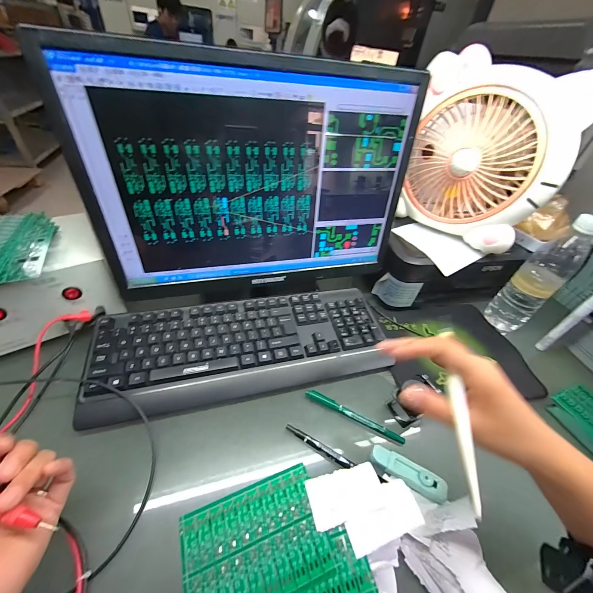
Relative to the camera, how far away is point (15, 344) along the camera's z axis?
36.6 centimetres

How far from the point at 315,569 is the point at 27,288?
17.18 inches

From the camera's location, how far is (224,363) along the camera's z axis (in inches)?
14.70

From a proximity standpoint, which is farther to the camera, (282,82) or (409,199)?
(409,199)

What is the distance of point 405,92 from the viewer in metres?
0.35

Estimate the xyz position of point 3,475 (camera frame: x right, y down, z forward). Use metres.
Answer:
(-0.226, 0.138, 0.205)

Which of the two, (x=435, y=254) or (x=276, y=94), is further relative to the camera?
(x=435, y=254)

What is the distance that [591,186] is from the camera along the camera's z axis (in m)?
1.33

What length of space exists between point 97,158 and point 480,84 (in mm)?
527

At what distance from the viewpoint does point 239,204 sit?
14.57 inches

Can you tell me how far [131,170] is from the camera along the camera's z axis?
1.027ft

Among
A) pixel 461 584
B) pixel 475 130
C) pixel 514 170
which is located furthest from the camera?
pixel 475 130

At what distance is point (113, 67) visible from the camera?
0.861ft

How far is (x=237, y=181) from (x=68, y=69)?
181 millimetres

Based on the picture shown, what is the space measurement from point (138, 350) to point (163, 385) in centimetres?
6.5

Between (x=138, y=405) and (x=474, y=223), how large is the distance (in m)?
0.59

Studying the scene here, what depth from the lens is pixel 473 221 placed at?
46.2 centimetres

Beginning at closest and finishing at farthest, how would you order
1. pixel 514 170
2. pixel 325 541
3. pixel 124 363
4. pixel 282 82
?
pixel 325 541 < pixel 282 82 < pixel 124 363 < pixel 514 170

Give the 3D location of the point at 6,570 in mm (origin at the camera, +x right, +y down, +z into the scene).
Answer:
(-203, 192, 186)

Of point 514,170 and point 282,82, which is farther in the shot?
point 514,170

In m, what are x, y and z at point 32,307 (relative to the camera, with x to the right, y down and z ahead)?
(-0.353, 0.014, 0.358)

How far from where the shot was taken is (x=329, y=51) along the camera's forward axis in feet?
4.52

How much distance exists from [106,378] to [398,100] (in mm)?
524
